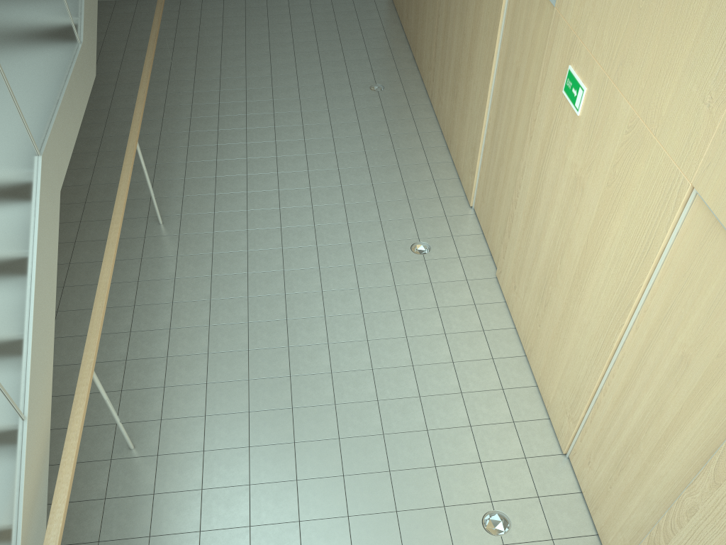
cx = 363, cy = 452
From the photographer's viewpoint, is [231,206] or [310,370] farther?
[231,206]

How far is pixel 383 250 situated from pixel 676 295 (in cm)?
327

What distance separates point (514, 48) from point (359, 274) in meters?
2.05

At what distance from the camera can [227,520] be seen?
3.97m

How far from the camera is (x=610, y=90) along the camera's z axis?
10.4 ft

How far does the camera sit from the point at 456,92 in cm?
611

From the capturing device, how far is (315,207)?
236 inches

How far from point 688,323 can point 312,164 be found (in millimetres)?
4902

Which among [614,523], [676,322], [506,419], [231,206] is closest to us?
[676,322]

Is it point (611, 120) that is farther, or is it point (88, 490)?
point (88, 490)

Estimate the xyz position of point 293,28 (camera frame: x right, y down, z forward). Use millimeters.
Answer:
(-975, -5981, 8499)

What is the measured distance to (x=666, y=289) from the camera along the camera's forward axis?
9.51 feet

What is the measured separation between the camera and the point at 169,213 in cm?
595

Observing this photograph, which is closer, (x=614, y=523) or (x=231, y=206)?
(x=614, y=523)

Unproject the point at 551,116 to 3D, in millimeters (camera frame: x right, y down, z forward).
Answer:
(1230, -2191, 3920)

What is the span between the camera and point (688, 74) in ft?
8.36

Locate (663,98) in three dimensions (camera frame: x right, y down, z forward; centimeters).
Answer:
(136, -161, 274)

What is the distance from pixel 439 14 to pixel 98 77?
14.2 ft

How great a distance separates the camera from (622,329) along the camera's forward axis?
3289 millimetres

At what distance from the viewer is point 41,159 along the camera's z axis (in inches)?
136

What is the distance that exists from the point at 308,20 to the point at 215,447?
7575 mm

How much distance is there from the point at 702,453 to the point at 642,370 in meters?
0.62

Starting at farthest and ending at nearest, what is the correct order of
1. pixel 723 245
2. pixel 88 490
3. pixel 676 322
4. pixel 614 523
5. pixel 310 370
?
pixel 310 370 → pixel 88 490 → pixel 614 523 → pixel 676 322 → pixel 723 245
